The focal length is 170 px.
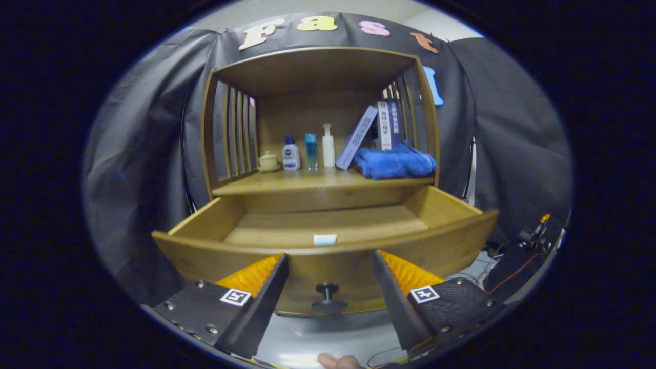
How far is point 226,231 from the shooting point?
0.342 m

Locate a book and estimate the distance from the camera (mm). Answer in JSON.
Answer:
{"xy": [357, 136], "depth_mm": 498}

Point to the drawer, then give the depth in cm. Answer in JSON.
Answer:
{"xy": [451, 241], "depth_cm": 15.5}

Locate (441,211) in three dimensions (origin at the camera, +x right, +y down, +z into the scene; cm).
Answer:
(23.7, 5.0, 30.7)

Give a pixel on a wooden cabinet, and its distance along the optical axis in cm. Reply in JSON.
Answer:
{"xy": [318, 72], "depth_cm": 40.5}

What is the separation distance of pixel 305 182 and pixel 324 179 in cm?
4.7

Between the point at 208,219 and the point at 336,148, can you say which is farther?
the point at 336,148

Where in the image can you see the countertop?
[307, 180]

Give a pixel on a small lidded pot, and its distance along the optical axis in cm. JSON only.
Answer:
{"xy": [268, 161], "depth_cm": 58.3}

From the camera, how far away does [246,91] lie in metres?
0.473

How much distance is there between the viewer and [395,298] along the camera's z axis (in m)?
0.074

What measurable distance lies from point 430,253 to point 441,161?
813 mm

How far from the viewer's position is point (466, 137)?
2.327ft

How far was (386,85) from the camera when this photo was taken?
1.668 feet

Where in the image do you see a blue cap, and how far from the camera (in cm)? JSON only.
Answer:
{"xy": [290, 140], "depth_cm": 58.2}

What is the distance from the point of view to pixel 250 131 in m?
0.615

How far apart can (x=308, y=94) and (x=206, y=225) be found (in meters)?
0.665

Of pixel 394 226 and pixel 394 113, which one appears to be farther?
pixel 394 113

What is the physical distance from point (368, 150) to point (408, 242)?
34.2 centimetres

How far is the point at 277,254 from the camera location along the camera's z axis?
13.7 cm

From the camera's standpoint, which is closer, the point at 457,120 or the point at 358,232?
the point at 358,232

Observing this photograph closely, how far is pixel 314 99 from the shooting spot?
0.608 metres

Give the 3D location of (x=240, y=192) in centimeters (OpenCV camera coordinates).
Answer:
(-20.9, 0.4, 34.5)
